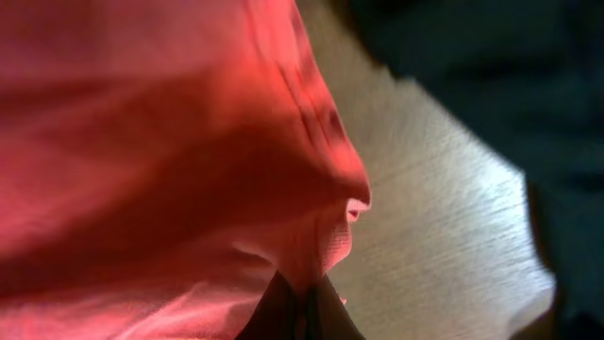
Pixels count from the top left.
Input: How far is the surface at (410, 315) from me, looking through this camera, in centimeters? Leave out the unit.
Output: 16.3
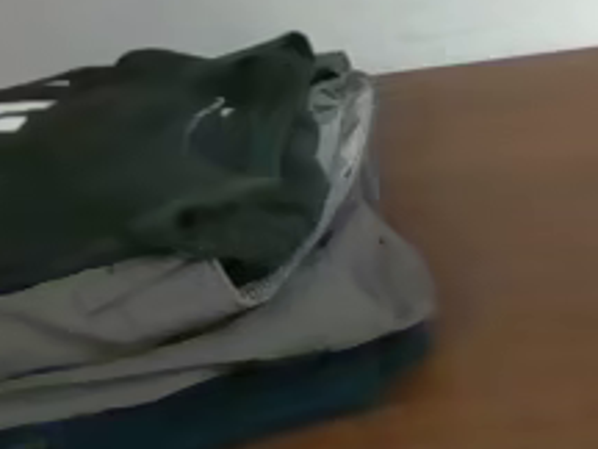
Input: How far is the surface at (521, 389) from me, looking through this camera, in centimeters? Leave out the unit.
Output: 33.9
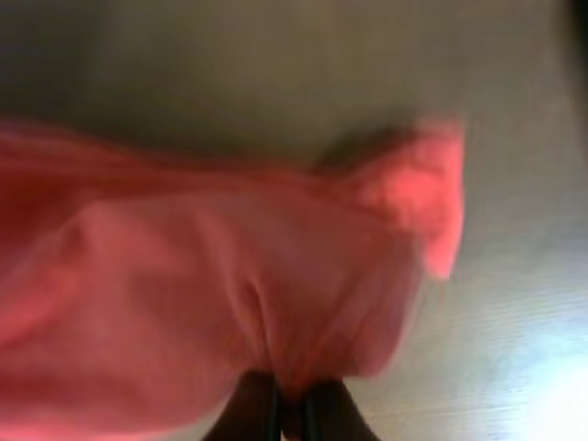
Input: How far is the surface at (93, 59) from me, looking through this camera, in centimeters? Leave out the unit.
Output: 23.4
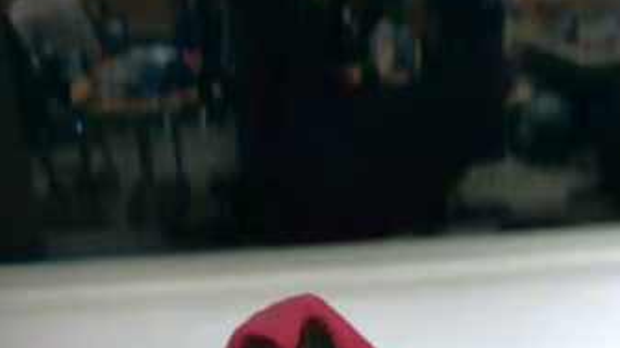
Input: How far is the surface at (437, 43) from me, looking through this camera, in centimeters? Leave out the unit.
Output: 61.2
